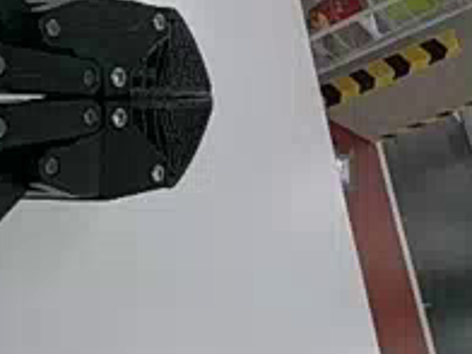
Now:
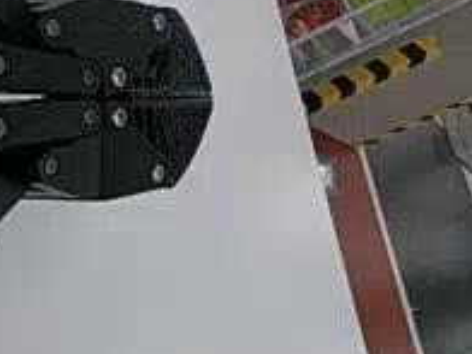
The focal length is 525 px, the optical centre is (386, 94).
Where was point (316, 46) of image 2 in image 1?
[337, 40]
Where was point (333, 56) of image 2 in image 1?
[353, 51]
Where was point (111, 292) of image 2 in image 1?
[126, 309]
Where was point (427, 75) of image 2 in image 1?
[447, 72]
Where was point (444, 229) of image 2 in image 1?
[459, 226]
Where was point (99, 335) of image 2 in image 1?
out of view
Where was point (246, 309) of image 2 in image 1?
[263, 323]
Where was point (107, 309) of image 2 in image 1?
[120, 327]
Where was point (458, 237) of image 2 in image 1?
out of view
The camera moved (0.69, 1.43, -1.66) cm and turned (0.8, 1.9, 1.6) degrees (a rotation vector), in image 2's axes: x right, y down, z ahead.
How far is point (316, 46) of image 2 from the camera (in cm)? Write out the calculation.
In image 1: (337, 40)
Lens distortion: small
With the camera's turn undone = (337, 40) rotated by (-0.8, -1.9, -1.6) degrees = (318, 49)
Shift in y = 49 - 46 = 3 px, too small to triangulate
Depth by eye ≈ 193.0 cm
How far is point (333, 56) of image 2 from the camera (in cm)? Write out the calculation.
In image 1: (353, 51)
Lens distortion: small
With the camera's turn undone = (353, 51) rotated by (-0.8, -1.9, -1.6) degrees = (334, 59)
Shift in y = 59 - 56 = 3 px, too small to triangulate
Depth by eye ≈ 201.0 cm
